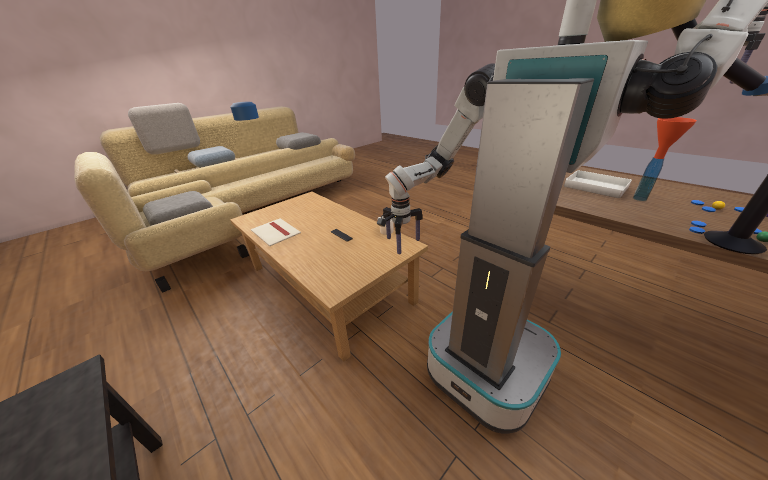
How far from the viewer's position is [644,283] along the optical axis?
196.6cm

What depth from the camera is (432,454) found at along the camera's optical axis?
117.0 centimetres

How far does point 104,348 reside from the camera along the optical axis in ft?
5.617

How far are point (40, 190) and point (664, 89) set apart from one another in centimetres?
487.3

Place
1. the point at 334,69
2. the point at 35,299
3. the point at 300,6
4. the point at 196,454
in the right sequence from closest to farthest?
the point at 196,454 → the point at 35,299 → the point at 300,6 → the point at 334,69

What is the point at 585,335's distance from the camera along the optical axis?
5.339ft

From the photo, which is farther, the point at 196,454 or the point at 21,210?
the point at 21,210

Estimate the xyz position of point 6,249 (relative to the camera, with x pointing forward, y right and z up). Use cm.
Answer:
(280.2, -374.9, -9.4)

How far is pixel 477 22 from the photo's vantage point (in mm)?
5672

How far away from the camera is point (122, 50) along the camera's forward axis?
303.7 cm

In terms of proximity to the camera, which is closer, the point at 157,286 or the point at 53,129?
the point at 157,286

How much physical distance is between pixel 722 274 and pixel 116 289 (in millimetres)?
4485

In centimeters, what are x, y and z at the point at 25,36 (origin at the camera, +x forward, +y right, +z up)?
(259.8, -330.1, 187.4)

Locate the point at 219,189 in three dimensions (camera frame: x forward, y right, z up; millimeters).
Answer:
(2787, -1625, 499)

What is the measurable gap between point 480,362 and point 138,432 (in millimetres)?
1424

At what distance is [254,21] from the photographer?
3.748 m

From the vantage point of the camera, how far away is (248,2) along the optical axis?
11.921ft

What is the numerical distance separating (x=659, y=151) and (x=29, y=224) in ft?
17.516

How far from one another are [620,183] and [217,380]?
2.426 m

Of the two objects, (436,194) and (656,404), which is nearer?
(656,404)

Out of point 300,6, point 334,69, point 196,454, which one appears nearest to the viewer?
point 196,454

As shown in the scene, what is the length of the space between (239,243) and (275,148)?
76.35 inches

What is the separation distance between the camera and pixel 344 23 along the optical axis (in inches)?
180.41
